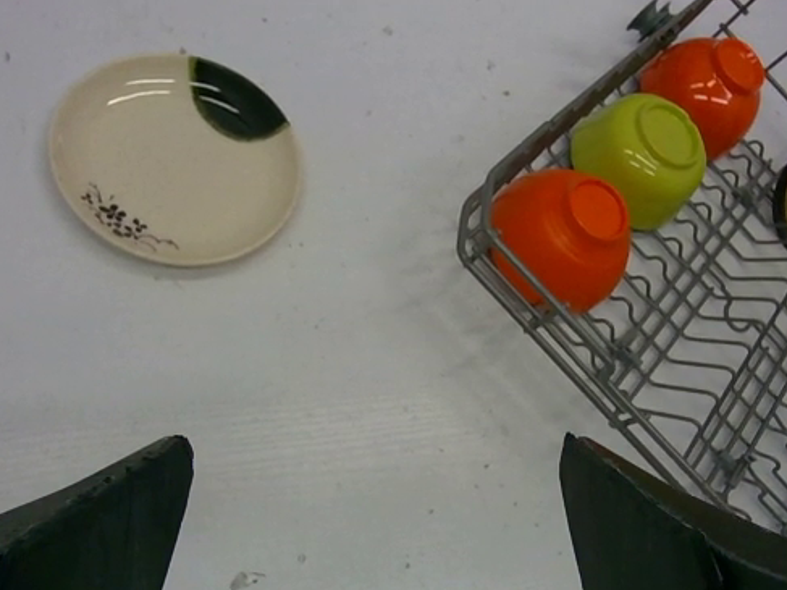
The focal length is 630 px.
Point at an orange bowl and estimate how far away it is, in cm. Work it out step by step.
Location: (561, 220)
Edge pixels: (523, 178), (618, 281)
Span in the image = sqrt((618 - 523)^2 + (281 - 178)^2) = 140 px
Actual span: about 10.0 cm
Depth = focal length * actual span / span in the image = 630 * 10.0 / 140 = 45.0 cm
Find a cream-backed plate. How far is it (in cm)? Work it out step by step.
Location: (176, 160)
Edge pixels: (50, 160), (299, 160)
Span in the image = 299 - 50 = 249 px
Actual span: about 15.0 cm
Depth = focal length * actual span / span in the image = 630 * 15.0 / 249 = 38.0 cm
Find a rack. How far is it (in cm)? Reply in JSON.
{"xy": [740, 362], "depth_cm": 52.0}
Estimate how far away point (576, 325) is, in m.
0.398
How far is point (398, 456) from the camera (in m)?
0.401
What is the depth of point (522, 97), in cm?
52.6
